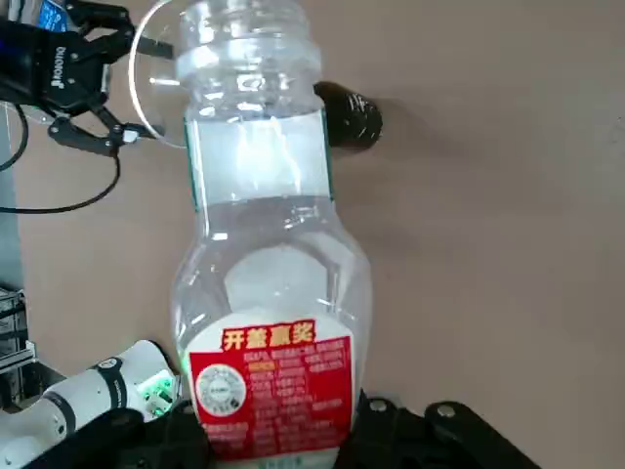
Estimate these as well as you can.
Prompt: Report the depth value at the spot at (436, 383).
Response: 60.8 cm

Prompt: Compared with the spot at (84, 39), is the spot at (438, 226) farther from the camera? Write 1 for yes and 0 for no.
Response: 1

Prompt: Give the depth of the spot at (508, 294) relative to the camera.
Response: 53.8 cm

